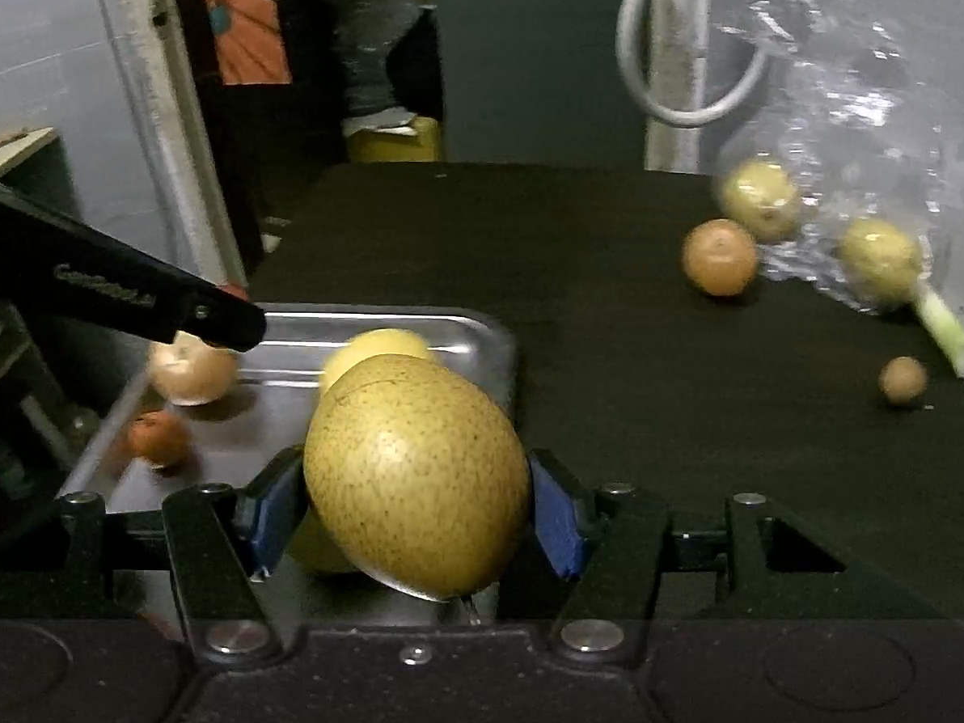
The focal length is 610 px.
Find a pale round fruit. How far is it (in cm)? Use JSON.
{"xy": [192, 370], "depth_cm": 29.2}
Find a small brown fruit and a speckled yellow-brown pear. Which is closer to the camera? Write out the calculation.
Small brown fruit: pixel (903, 380), depth ≈ 24.2 cm
Speckled yellow-brown pear: pixel (416, 479), depth ≈ 11.7 cm
Comparison: 11.7 < 24.2
Closer to the camera: speckled yellow-brown pear
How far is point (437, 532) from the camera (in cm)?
11.5
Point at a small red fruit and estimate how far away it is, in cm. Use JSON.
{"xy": [157, 439], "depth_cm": 27.1}
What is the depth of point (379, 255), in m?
0.419
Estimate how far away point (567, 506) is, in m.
0.108
